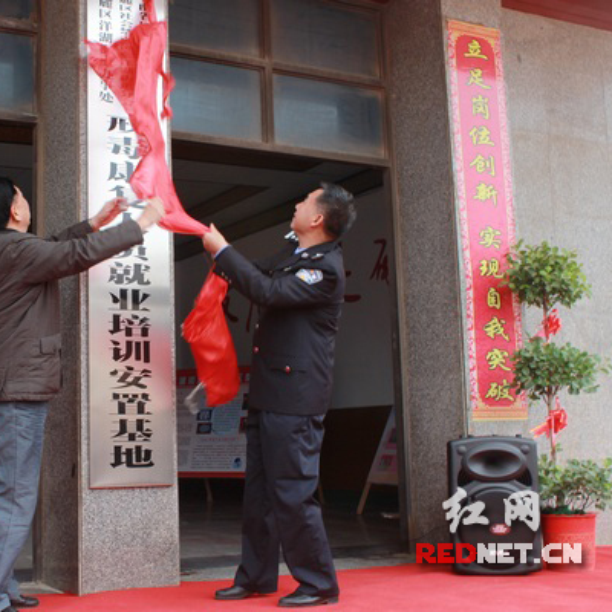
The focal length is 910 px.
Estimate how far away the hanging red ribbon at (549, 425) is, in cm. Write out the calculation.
Edge pixels: (534, 437), (563, 408)
Physical size ≈ 20.2 cm
Size in the image = √((563 - 534)² + (437 - 408)²) = 41 px
Depth = focal length · physical size / size in the image = 910 · 20.2 / 41 = 448.3 cm
